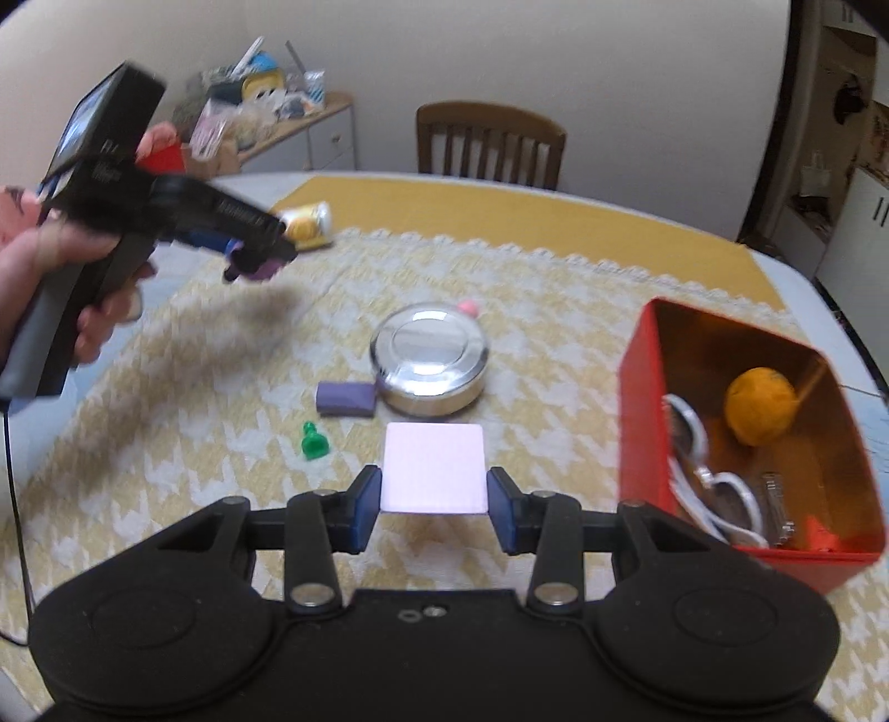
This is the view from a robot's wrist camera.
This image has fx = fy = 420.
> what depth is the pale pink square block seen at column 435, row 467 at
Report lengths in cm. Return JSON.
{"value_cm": 15}
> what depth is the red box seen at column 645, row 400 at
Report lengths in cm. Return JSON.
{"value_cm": 21}
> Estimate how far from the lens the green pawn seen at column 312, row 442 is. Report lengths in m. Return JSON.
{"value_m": 0.23}
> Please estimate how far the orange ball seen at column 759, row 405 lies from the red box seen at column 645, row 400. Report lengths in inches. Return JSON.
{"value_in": 4}
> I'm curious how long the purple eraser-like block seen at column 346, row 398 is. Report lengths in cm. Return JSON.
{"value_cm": 4}
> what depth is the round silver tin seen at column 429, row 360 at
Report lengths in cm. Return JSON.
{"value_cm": 25}
